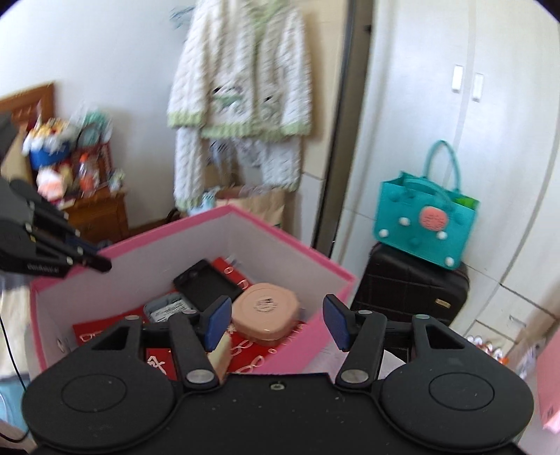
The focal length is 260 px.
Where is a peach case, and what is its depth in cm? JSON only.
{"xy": [265, 311], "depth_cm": 29.1}
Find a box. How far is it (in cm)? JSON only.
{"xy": [298, 245], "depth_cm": 30.2}
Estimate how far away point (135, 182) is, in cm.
133.3
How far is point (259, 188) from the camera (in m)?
1.172
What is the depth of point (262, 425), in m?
0.043
